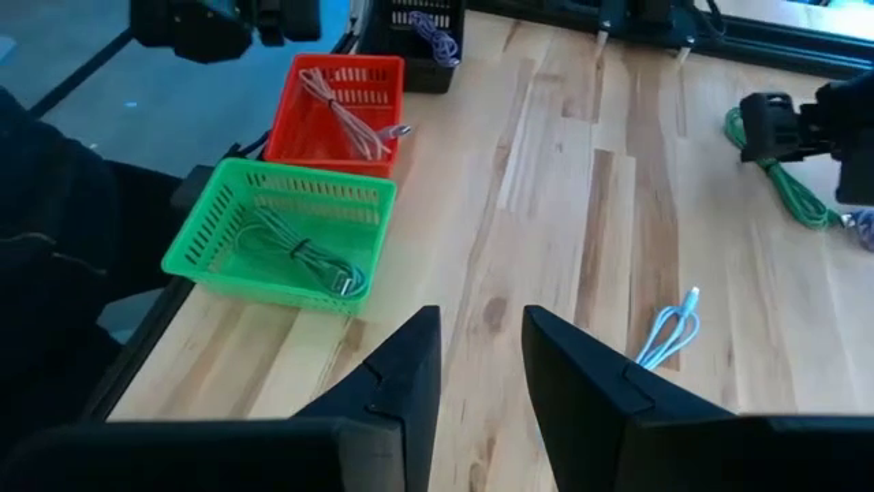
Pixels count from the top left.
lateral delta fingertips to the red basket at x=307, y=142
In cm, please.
left: 15.4 cm
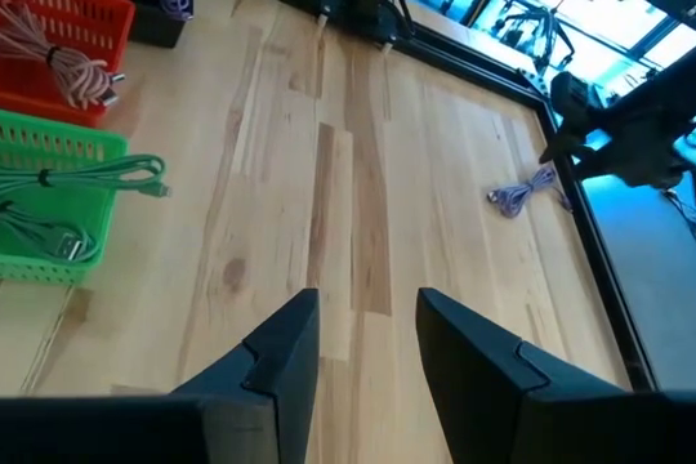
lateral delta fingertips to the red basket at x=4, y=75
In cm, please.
left: 29.9 cm
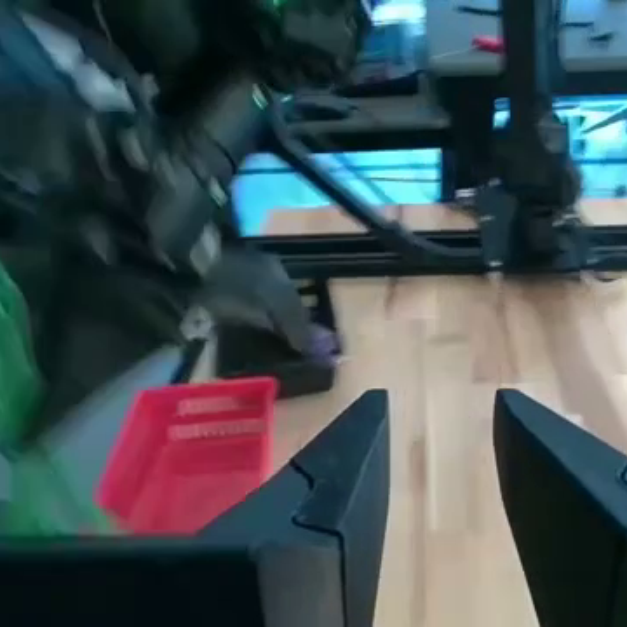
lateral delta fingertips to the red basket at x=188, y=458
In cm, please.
left: 18.5 cm
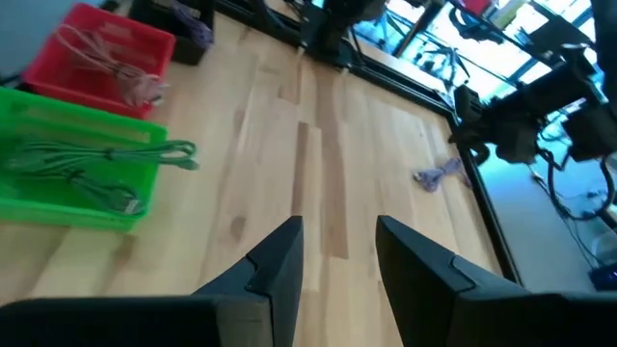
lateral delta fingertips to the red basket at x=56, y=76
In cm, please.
left: 30.2 cm
